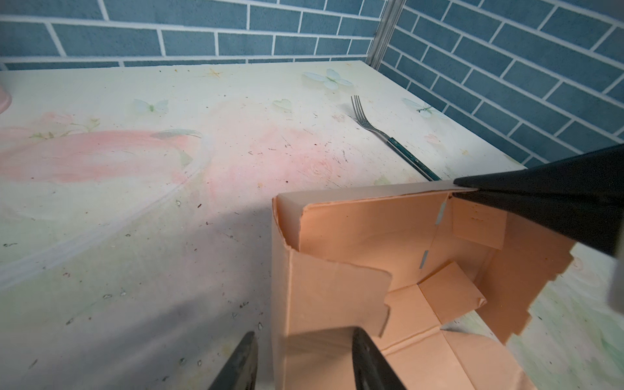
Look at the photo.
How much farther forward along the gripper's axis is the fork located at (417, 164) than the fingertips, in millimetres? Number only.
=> 286
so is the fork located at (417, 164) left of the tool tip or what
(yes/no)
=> no
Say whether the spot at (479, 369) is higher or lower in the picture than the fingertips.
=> lower
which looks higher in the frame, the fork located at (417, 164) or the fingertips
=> the fork located at (417, 164)
